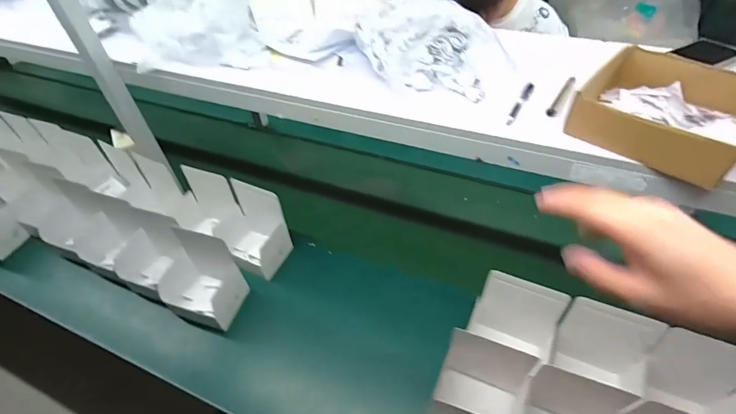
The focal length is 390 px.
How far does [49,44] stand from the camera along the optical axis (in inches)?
51.42

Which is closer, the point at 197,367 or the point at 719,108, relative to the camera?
the point at 719,108

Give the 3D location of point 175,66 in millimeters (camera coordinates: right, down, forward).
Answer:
(-406, -296, 813)

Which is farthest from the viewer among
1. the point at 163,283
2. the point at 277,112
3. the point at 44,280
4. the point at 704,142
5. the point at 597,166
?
the point at 44,280

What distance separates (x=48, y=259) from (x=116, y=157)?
332 mm

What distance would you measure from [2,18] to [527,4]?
1.67m

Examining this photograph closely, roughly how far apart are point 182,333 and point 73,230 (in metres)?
0.42

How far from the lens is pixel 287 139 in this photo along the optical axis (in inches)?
56.55

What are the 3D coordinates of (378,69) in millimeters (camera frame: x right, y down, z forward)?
(20, -252, 707)

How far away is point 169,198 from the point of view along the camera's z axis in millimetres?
1051

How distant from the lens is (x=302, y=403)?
773 millimetres

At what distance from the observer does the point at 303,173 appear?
1373 mm

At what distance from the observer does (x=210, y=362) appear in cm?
85.5

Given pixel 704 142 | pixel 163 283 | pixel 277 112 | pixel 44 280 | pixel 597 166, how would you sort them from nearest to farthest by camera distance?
pixel 704 142, pixel 597 166, pixel 277 112, pixel 163 283, pixel 44 280

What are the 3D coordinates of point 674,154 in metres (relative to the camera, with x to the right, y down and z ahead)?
(0.409, -0.070, 0.514)

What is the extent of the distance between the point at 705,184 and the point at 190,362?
976mm

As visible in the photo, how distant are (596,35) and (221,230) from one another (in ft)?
7.49

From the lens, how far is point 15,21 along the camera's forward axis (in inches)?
47.88

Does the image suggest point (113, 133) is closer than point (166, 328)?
No

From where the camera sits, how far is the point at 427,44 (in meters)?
0.74

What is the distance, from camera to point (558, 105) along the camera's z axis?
647mm

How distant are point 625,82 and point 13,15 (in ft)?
5.59

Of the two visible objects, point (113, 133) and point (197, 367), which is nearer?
point (197, 367)
